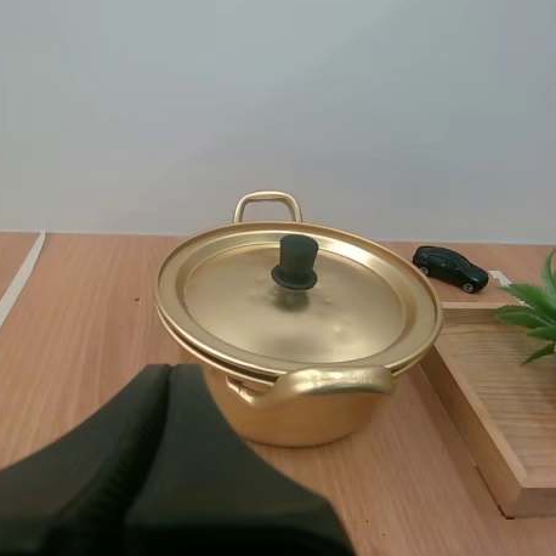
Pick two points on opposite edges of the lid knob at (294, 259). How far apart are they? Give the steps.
True size ≈ 3.3 cm
Opposite edges: (293, 289), (296, 235)
Size in pixels = √((296 − 293)² + (289 − 235)²) = 54 px
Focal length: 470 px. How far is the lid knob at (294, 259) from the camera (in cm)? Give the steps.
Distance = focal length × true size ÷ size in pixels = 470 × 3.3 ÷ 54 = 28.7 cm
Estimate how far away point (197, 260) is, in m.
0.320
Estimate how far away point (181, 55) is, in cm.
40.9
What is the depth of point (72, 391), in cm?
30.3
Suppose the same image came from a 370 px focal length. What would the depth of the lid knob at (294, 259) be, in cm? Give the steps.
Distance = focal length × true size ÷ size in pixels = 370 × 3.3 ÷ 54 = 22.6 cm
